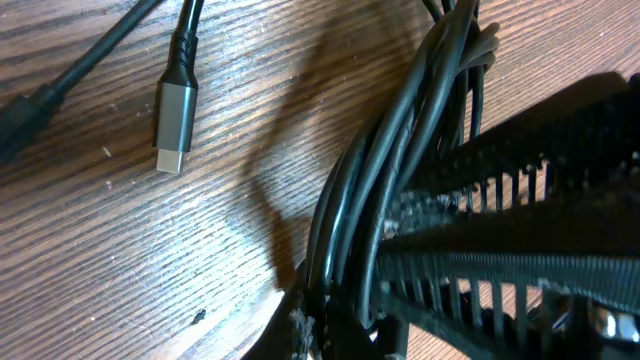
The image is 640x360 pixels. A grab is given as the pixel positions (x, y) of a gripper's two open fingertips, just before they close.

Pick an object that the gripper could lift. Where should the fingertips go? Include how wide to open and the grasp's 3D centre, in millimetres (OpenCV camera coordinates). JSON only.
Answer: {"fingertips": [[131, 84], [216, 105]], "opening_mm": 25, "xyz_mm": [-46, -27, 104]}

